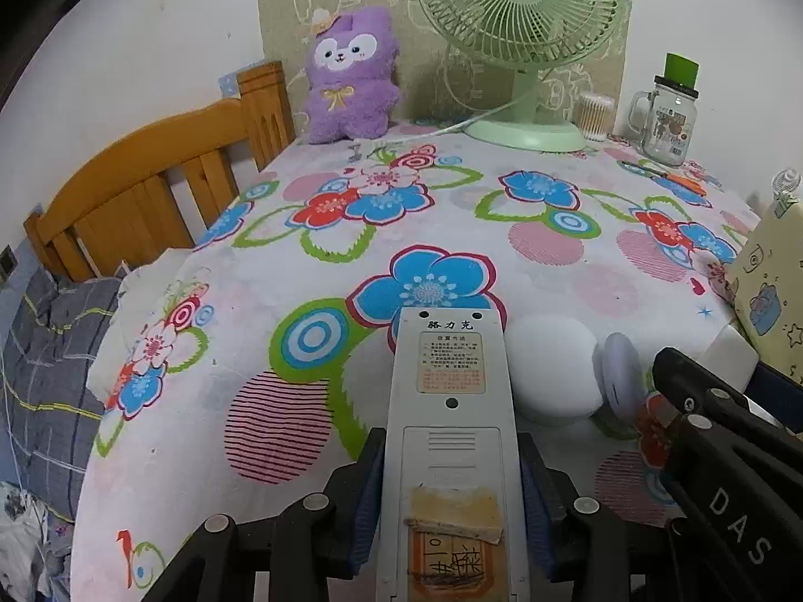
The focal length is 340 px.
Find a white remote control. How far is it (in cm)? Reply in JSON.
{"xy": [451, 451], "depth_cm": 10.5}
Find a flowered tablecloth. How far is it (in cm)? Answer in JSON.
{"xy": [278, 274], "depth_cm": 20.3}
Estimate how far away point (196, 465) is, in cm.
12.0
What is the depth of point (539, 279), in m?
0.196
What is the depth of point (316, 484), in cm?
12.1
